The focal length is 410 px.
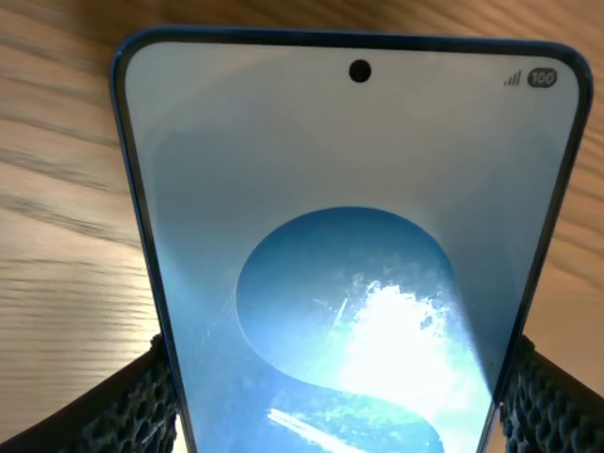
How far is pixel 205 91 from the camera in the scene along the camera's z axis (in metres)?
0.064

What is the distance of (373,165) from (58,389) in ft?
0.525

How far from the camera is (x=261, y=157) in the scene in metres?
0.068

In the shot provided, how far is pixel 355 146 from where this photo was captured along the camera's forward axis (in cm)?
6.6

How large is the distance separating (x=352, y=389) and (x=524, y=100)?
0.066m

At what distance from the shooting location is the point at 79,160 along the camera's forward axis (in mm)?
132

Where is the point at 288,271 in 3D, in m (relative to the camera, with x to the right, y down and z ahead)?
(-0.002, 0.008, 0.077)

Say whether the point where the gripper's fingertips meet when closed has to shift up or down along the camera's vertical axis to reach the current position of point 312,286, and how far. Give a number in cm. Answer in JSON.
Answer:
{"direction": "up", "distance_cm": 2.2}

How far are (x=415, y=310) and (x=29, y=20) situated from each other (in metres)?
0.122

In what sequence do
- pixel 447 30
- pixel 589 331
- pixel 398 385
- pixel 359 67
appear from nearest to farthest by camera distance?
1. pixel 359 67
2. pixel 398 385
3. pixel 447 30
4. pixel 589 331

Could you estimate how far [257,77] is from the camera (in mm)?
62

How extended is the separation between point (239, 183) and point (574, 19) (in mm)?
174

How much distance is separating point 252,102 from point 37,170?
3.81 inches

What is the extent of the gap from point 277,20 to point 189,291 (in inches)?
3.66

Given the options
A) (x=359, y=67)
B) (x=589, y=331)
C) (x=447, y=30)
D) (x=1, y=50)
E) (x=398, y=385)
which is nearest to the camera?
(x=359, y=67)

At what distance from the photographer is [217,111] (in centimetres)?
6.5

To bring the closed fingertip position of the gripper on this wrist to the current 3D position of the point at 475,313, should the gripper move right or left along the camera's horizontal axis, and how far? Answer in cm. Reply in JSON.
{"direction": "right", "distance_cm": 2.5}

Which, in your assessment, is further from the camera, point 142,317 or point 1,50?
point 142,317

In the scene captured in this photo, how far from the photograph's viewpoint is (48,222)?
13.7 cm

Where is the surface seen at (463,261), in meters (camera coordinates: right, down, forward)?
(0.030, 0.006, 0.073)

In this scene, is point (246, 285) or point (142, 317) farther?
point (142, 317)

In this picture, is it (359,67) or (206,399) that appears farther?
(206,399)

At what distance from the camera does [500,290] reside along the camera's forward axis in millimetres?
75

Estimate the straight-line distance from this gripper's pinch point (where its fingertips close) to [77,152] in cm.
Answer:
10.2

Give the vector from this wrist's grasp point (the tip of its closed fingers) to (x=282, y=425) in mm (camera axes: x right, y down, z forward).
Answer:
(-14, 12, 0)

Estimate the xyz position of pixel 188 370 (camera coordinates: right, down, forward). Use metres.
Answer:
(-0.024, 0.030, 0.089)

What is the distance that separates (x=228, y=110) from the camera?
0.065 metres
